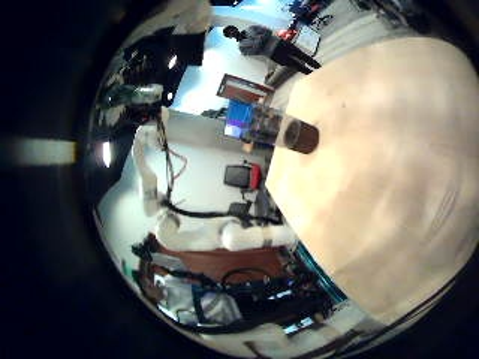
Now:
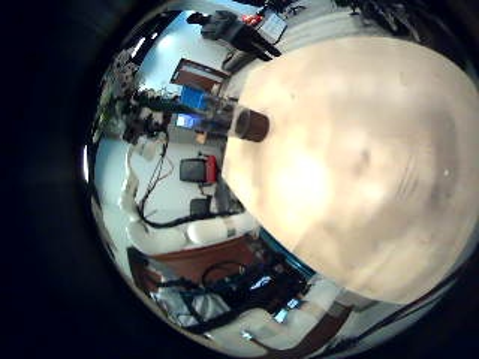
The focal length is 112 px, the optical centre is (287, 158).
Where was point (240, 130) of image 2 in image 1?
[289, 142]
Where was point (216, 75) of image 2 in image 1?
[260, 90]
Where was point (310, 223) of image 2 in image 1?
[354, 246]
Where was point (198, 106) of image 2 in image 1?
[244, 118]
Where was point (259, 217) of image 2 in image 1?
[299, 231]
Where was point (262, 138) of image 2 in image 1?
[312, 150]
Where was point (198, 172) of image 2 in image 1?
[242, 178]
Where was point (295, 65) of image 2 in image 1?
[340, 74]
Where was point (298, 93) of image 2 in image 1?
[347, 103]
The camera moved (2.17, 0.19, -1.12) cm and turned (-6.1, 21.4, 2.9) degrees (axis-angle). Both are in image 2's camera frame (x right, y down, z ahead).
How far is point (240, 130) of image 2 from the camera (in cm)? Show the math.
Same point in image 1: (289, 142)
Lens distortion: small
Without the rotation = (289, 142) rotated by (6.1, -21.4, -2.9) degrees = (244, 129)
Parallax in x = 244 − 240 = 4 px, too small to triangulate
Depth ≈ 34.4 cm
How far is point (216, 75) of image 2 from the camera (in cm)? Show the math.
Same point in image 1: (260, 90)
Lens distortion: too large to triangulate
Depth ≈ 281.6 cm
